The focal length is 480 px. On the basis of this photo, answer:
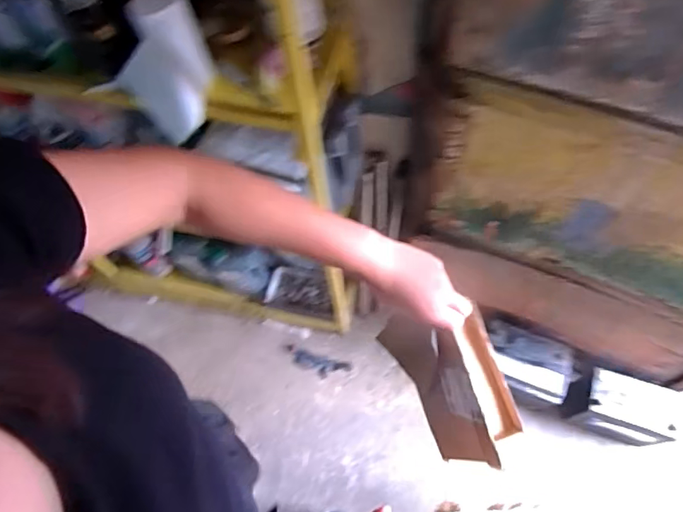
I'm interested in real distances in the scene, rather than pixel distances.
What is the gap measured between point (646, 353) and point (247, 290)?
3.589ft

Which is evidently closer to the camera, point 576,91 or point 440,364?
point 440,364

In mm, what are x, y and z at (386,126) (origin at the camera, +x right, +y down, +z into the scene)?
(109, -310, 1160)

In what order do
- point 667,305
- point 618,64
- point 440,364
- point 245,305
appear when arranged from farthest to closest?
point 245,305 → point 667,305 → point 618,64 → point 440,364

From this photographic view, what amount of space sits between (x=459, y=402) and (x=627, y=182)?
512mm

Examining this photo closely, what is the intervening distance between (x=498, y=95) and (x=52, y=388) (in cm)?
76.5

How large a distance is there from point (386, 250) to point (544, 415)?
1134mm

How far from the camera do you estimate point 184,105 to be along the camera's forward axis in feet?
2.436

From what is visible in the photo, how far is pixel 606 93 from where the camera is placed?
696 millimetres

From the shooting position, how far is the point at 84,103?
820 millimetres

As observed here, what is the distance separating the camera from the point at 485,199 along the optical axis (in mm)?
1038

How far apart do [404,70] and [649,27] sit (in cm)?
46.6

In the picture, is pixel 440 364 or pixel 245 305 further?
pixel 245 305

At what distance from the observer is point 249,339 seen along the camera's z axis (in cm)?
159.9

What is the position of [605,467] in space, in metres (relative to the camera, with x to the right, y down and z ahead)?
(0.752, 0.605, 1.328)

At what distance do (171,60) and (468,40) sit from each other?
442mm

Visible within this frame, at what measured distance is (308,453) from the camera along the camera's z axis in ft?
4.685

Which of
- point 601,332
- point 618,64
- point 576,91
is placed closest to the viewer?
point 618,64

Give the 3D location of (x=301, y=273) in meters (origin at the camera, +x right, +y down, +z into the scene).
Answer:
(-0.126, 0.055, 1.513)

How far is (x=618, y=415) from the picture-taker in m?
1.189

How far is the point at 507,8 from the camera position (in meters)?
0.675

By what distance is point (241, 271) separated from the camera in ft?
4.565
